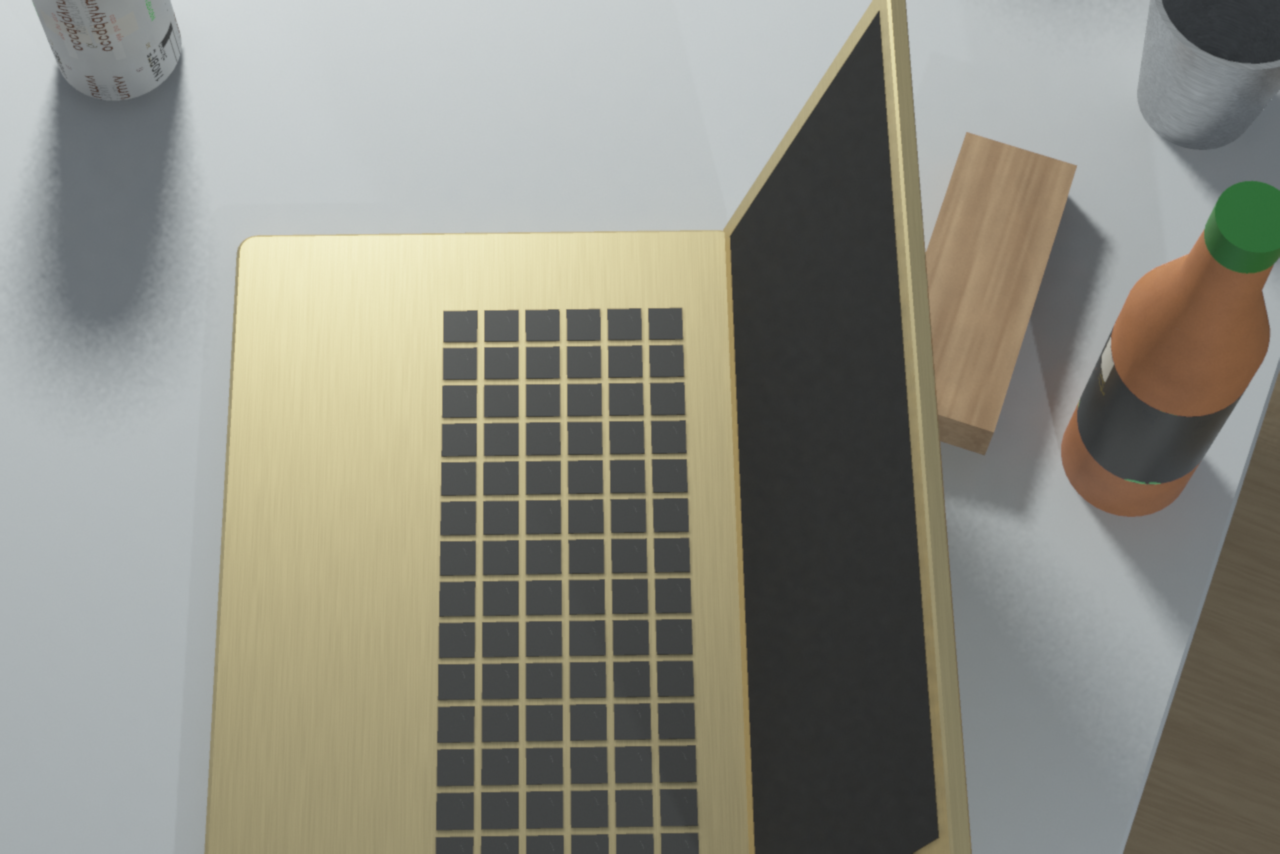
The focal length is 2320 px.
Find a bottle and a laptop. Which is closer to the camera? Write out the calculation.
Bottle: pixel (1177, 361), depth ~ 91.9 cm
Laptop: pixel (599, 525), depth ~ 103.6 cm
Compare the depths: 91.9 < 103.6
Closer to the camera: bottle
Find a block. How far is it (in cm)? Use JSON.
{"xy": [988, 277], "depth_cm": 107.1}
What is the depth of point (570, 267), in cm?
108.7
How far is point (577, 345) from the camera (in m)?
1.072
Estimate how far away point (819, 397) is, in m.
0.942
